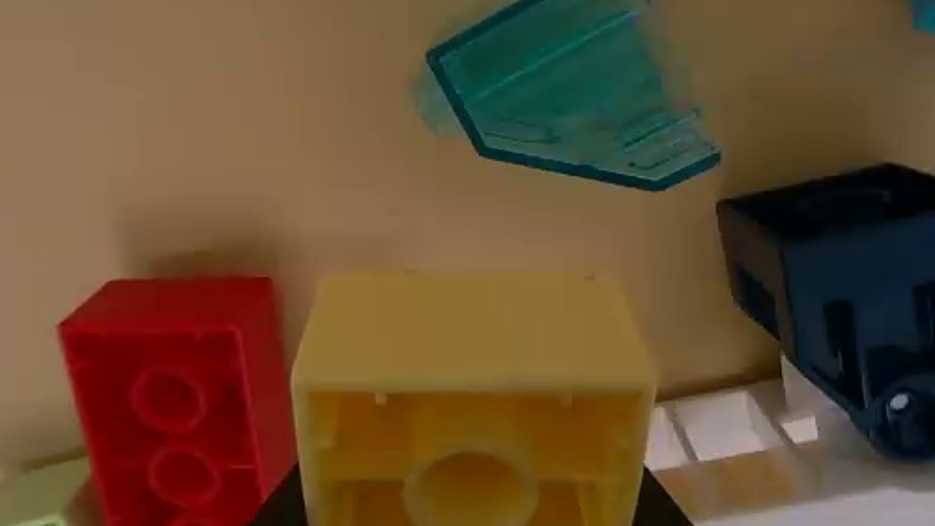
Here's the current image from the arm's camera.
Hey, if someone wanted to slide the red block at (x=182, y=427) so it lines up with the gripper, would they push it right or left in the photo?
(A) right
(B) left
(A)

As the image shows it, is the dark blue block at (x=874, y=298) left or right of the red block at (x=182, y=427)?
(A) left
(B) right
(B)

Which way in the image, up or down, should the robot move the red block at (x=182, y=427) to put it at the dark blue block at (x=874, y=298)?
(A) up
(B) down
(A)

Estimate from the photo: is the yellow block at (x=472, y=336) within 0.68 inches of the gripper's fingertips in a straight line?
(A) Yes
(B) No
(B)

The dark blue block at (x=874, y=298) stays put while the yellow block at (x=472, y=336) is moved to it. Is that move closer to the camera or farther from the camera?
(A) closer
(B) farther
(B)

